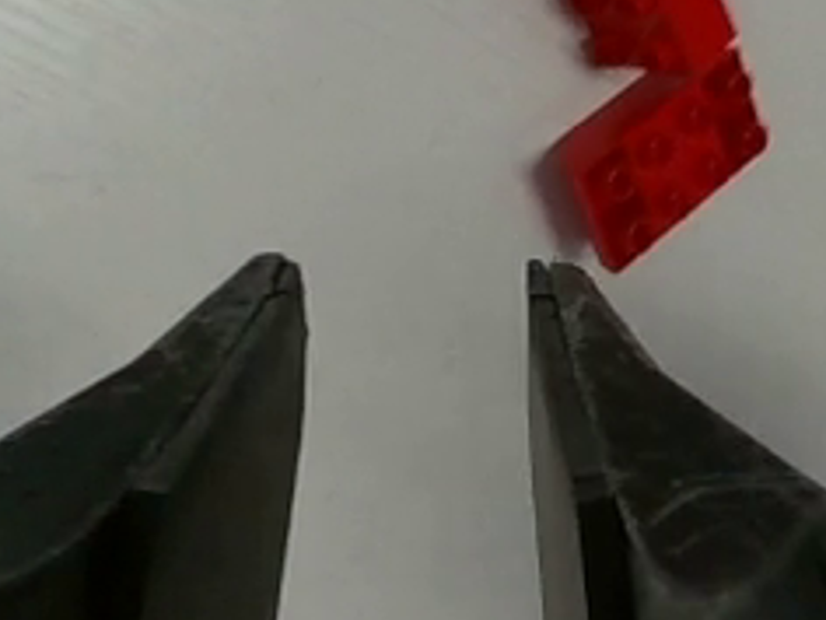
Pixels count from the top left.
To move the red lego at [666, 145] off the picture by the shortest route, should it be slid left or right?
right
Poking the red lego at [666, 145] so it moves toward the image's vertical centre line: right or left side?
right
